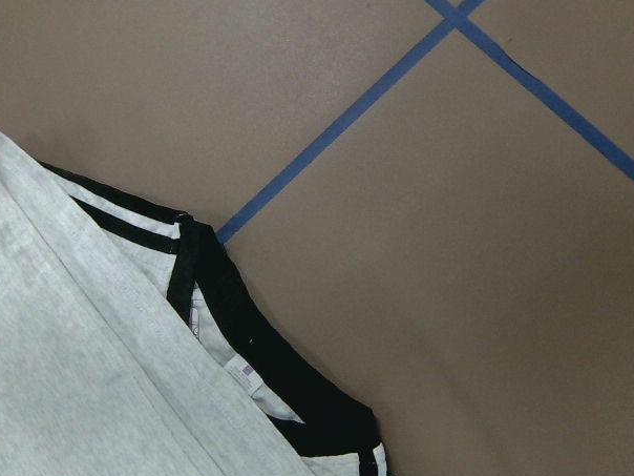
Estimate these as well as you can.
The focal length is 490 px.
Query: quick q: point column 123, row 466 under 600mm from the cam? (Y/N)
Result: Y
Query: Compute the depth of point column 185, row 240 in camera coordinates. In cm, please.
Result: About 33.6cm.
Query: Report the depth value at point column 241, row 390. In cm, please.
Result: 31.5cm, roughly.
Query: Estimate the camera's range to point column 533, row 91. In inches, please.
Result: About 12.1in.
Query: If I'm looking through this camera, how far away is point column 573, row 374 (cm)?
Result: The camera is 27.8cm from point column 573, row 374.
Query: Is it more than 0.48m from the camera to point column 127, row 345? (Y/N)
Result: N
